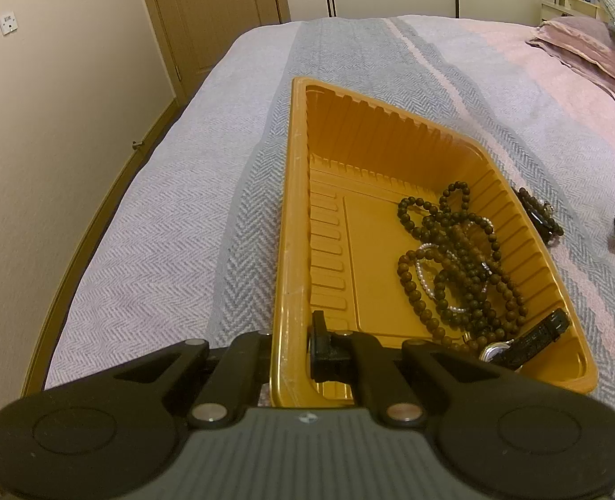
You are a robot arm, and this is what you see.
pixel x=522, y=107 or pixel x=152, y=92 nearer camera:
pixel x=522, y=107
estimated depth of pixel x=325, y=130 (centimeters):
29.3
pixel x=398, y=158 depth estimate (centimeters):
31.5
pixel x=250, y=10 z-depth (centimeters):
173.0
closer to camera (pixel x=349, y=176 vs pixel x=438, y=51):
pixel x=349, y=176
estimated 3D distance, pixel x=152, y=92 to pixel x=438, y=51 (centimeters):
184.6
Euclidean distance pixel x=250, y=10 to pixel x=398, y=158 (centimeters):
207.4
